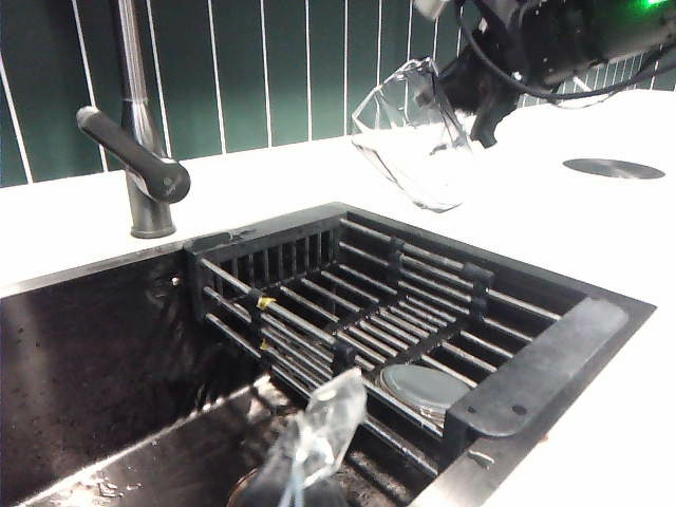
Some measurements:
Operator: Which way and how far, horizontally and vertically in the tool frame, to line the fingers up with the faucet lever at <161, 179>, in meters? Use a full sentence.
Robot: To line the gripper up with the faucet lever at <161, 179> in its own frame, it should move 0.169 m to the left and 0.077 m down.
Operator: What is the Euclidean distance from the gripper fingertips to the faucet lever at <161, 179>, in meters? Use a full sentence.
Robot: Measured at the fingertips, my distance to the faucet lever at <161, 179> is 0.408 m.
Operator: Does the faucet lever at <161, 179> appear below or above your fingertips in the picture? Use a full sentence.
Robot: In the picture, the faucet lever at <161, 179> is above the fingertips.
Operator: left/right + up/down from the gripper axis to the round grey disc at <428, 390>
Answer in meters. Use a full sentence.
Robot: In the tool frame, pointing the fingers straight at the round grey disc at <428, 390> calls for a shift of 0.070 m to the right and 0.193 m down.
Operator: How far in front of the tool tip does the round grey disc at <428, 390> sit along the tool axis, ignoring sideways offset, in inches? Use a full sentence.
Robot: The axial distance from the jaws to the round grey disc at <428, 390> is 8.3 in.
